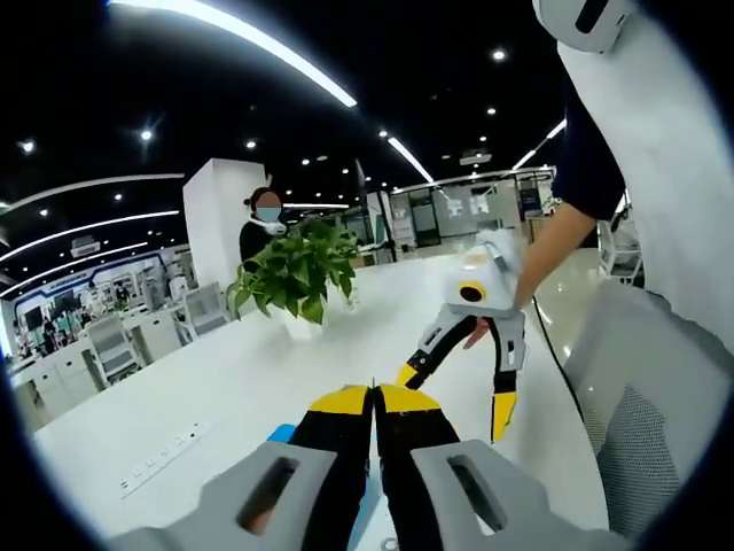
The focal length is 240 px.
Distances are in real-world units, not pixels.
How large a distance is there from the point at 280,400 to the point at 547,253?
1.637 ft

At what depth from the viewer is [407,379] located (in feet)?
0.810

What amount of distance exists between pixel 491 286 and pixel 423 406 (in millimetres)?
155

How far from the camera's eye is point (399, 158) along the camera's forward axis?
4.883 meters

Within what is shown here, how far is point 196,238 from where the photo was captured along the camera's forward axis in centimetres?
292.1

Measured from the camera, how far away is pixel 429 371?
0.839 feet

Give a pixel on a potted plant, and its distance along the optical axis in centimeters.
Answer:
(298,269), 56.0 centimeters

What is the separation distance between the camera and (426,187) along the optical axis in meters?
5.484

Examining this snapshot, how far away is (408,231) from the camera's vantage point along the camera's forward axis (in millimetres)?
5810

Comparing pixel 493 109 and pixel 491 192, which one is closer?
pixel 493 109

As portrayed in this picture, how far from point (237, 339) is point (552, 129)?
6010mm

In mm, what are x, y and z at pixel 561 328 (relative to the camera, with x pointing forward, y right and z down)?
(1677, 1728, 480)

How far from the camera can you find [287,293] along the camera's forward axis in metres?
0.580

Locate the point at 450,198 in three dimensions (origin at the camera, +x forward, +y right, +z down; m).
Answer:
(5.419, 1.880, -1.883)

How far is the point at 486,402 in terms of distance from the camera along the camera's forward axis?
0.291 meters

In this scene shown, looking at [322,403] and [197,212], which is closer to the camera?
[322,403]

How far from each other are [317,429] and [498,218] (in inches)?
241.03

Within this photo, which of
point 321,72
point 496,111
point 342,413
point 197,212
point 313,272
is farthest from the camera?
point 496,111
